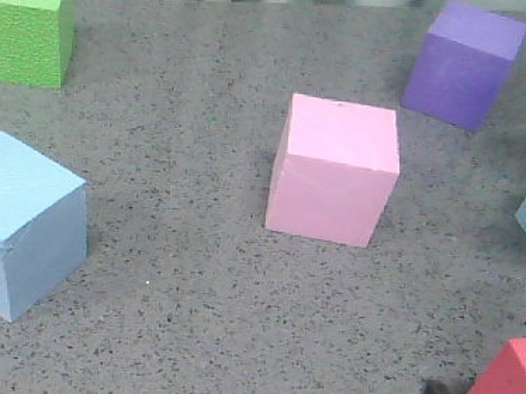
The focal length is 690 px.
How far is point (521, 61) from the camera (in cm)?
58.1
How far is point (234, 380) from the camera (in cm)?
34.7
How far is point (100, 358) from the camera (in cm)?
34.9
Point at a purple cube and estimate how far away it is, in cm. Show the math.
Pixel: (471, 45)
Endpoints: (422, 48), (505, 80)
Size in pixels = √((505 - 422)² + (80 - 48)²) = 89 px
True size ≈ 5.9 cm
Distance from the camera = focal length × true size / size in pixels = 690 × 5.9 / 89 = 45.7 cm
